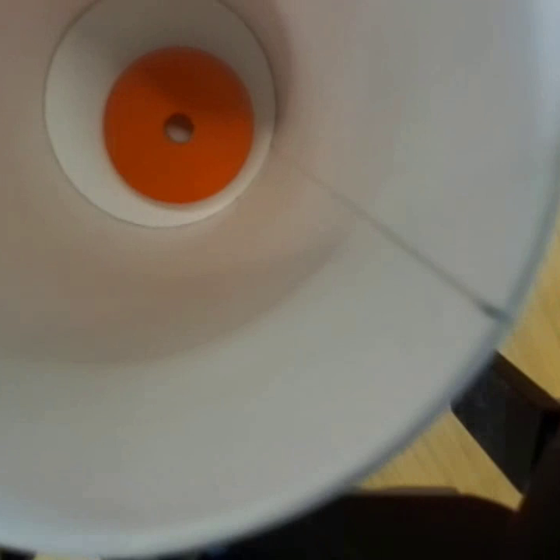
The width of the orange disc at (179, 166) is 3.8 cm.
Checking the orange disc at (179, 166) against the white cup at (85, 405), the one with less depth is the white cup.
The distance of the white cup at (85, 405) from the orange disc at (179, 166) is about 8.1 cm.
